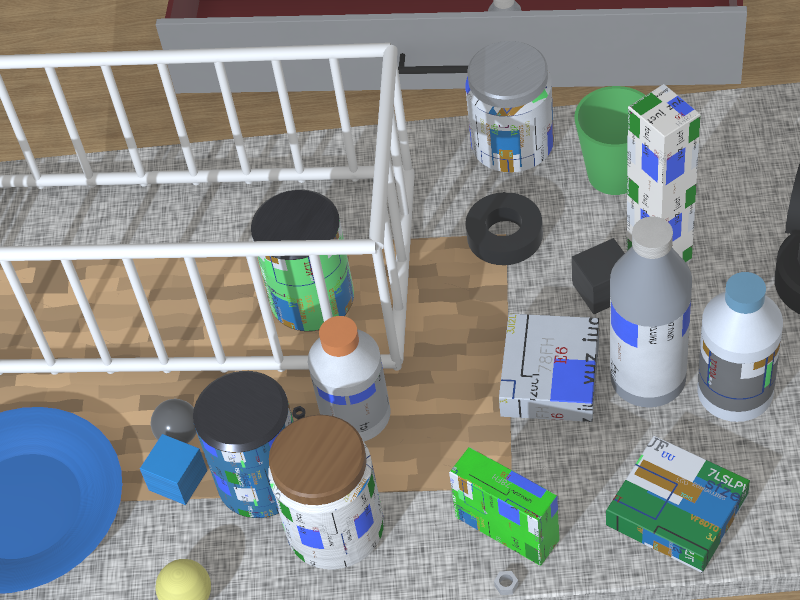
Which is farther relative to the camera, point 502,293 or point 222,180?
point 222,180

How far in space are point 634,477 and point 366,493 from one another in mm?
216

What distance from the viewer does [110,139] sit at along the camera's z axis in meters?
2.809

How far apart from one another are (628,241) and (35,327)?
51.0 centimetres

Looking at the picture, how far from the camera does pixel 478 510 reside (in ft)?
4.451

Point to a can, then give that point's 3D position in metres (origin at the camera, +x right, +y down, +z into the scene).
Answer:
[297, 271], at (-0.084, -0.023, 1.442)

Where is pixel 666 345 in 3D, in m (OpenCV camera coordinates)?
(0.208, 0.036, 1.370)

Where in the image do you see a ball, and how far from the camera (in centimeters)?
[174, 420], 143.0 centimeters

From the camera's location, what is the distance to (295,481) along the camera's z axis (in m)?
1.294

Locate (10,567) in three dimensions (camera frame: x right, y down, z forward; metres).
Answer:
(-0.310, 0.213, 1.396)

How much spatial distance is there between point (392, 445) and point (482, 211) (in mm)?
241

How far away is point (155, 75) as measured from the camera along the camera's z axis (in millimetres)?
2884

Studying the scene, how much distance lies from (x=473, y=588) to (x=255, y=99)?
159.7 centimetres

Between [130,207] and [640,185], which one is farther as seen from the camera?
[130,207]

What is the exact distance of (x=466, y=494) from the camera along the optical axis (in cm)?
134.9

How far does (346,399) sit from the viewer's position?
54.79 inches

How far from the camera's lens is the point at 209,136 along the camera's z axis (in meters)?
2.792

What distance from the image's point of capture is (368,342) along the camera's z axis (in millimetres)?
1389

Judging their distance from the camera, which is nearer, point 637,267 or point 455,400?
point 637,267
